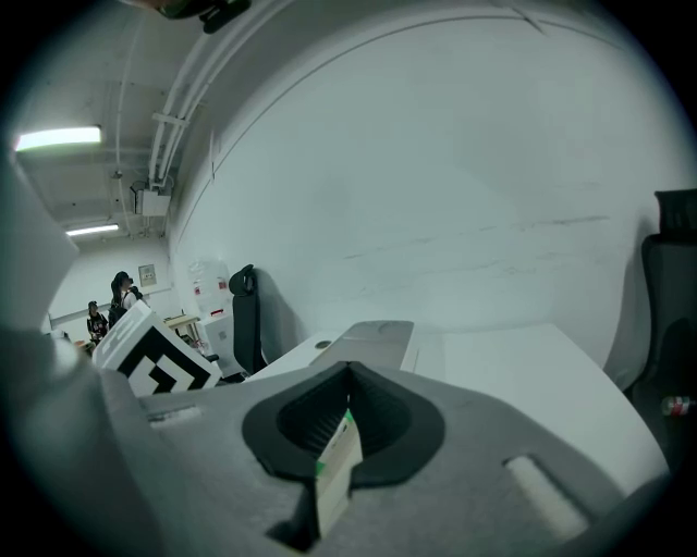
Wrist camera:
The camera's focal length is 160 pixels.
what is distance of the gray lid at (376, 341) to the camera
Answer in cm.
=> 39.2 centimetres
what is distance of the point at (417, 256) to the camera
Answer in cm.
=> 51.0 centimetres
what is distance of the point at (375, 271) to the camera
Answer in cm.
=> 58.9 centimetres
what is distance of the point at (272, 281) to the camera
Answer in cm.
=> 87.7 centimetres
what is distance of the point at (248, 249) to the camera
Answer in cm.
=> 95.3 centimetres
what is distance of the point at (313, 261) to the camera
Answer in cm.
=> 71.5 centimetres
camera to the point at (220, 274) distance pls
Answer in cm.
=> 114.4 centimetres
